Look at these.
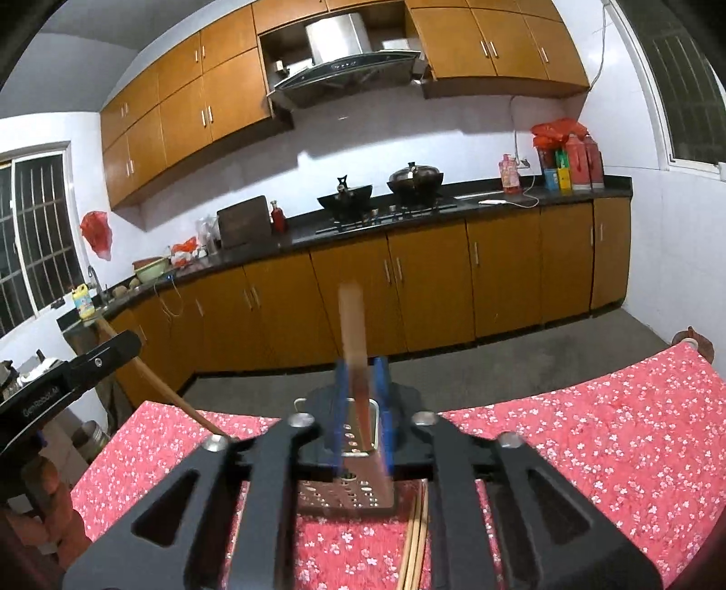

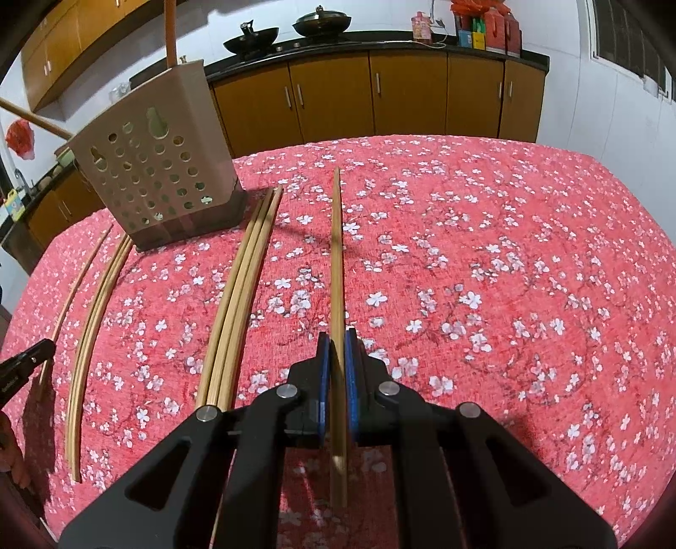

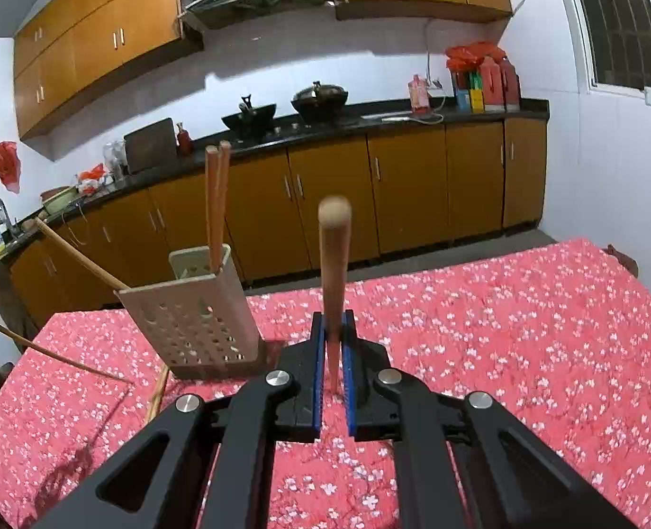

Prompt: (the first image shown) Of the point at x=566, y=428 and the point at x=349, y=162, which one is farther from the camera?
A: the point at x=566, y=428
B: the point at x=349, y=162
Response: B

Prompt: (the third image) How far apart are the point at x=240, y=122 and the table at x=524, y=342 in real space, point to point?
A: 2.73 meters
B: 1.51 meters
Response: B

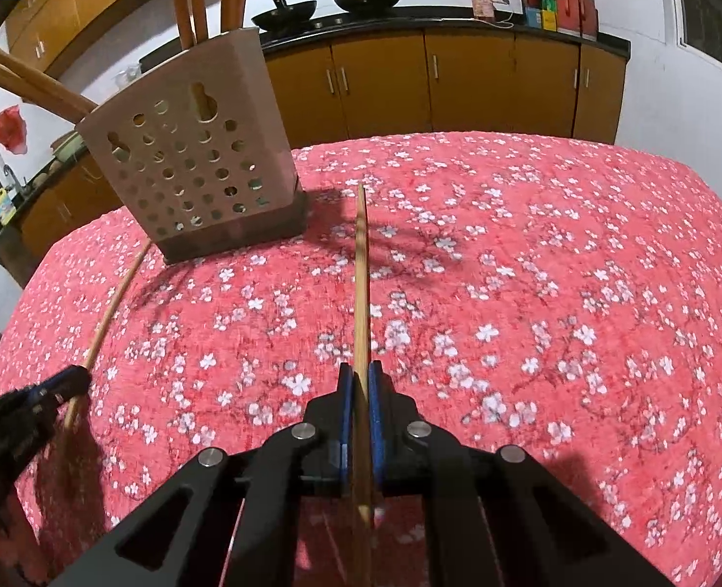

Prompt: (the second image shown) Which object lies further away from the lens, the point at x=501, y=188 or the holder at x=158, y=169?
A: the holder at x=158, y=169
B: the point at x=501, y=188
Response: B

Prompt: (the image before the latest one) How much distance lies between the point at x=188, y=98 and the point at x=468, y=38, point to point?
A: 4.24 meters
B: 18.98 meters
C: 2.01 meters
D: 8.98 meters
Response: C

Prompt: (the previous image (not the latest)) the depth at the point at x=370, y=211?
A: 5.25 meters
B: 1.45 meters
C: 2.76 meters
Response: B

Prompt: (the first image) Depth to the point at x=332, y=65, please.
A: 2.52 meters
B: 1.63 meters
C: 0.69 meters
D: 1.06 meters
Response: D

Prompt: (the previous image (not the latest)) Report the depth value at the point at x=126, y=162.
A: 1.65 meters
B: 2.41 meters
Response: A

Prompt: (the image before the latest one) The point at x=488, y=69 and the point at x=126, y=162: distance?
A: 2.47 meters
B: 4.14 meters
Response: A

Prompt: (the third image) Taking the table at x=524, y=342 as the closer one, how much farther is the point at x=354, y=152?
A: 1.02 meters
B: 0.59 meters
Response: A

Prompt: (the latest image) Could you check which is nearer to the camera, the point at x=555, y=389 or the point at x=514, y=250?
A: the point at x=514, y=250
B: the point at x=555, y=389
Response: B

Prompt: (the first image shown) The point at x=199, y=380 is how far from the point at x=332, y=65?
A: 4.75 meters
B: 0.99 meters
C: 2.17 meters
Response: C

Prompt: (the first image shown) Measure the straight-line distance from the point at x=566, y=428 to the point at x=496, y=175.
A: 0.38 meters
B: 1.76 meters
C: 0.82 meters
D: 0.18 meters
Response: B

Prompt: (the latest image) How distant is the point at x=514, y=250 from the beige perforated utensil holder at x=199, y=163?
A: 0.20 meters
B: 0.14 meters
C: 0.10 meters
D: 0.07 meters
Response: A

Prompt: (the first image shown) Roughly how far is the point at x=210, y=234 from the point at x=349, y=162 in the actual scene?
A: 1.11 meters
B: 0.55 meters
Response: A

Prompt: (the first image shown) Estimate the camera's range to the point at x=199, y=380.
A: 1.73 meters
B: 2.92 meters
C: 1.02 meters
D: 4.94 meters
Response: A

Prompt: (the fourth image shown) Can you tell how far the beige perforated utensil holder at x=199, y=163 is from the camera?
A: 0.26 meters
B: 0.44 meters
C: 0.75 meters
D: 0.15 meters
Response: D

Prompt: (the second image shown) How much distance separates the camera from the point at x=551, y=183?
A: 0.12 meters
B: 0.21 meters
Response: B

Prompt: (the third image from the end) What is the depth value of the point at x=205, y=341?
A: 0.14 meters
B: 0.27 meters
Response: A

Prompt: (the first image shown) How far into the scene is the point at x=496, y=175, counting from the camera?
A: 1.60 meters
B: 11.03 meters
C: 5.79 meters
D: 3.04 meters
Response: A

